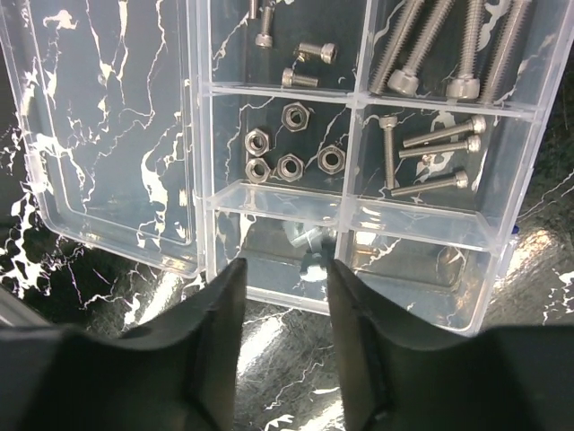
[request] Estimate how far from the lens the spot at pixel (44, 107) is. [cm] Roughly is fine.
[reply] around 22cm
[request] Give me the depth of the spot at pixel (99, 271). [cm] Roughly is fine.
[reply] around 26cm
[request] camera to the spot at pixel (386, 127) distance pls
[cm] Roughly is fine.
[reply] around 16cm
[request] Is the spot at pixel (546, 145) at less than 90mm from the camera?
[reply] nope
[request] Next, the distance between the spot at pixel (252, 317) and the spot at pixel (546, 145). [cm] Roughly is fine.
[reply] around 19cm
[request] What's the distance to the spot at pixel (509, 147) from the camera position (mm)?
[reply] around 143mm
